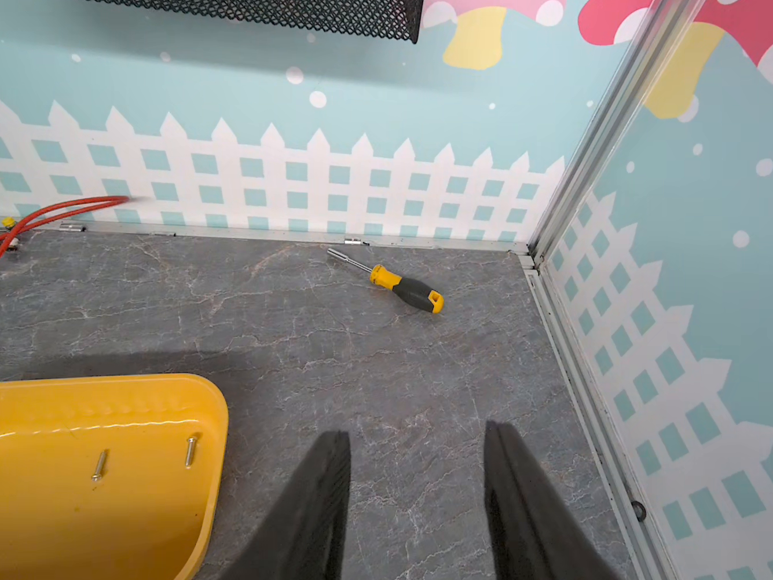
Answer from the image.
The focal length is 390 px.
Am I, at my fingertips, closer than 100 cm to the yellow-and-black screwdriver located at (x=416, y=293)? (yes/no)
Yes

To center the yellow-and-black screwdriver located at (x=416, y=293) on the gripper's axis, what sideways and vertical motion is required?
0.6 cm left, 21.7 cm down

